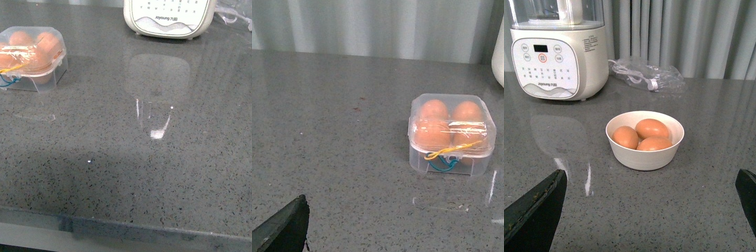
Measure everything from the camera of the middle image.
Operator: Quick check: fingertips to the box at x=453, y=134, along the approach axis, how far? No need to be exact.
Robot: 19 cm.
Operator: Sideways, where's the box at x=453, y=134 compared to the fingertips? No need to be exact.
Robot: About 5 cm right.
